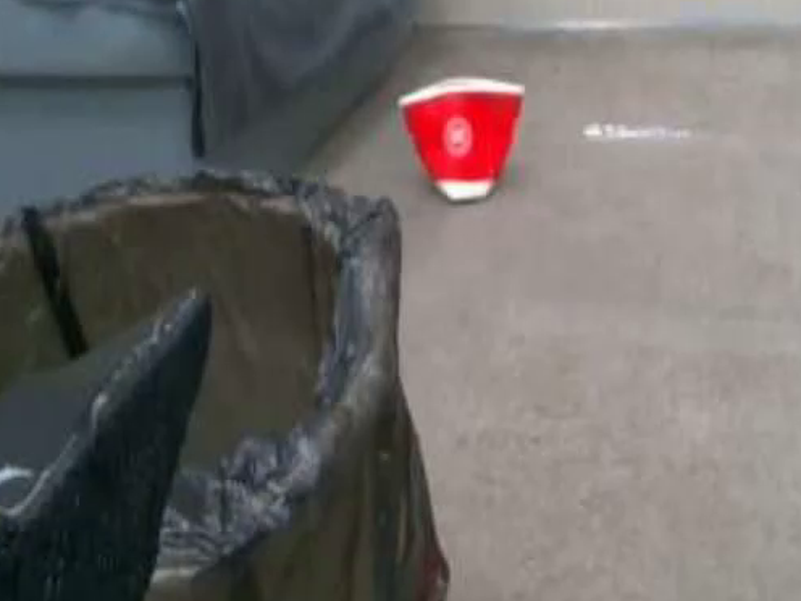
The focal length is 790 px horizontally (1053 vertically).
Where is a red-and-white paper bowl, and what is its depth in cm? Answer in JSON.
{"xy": [462, 136], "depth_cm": 97.0}
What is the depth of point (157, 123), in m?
0.885
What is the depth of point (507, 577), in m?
0.543
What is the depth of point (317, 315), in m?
0.390
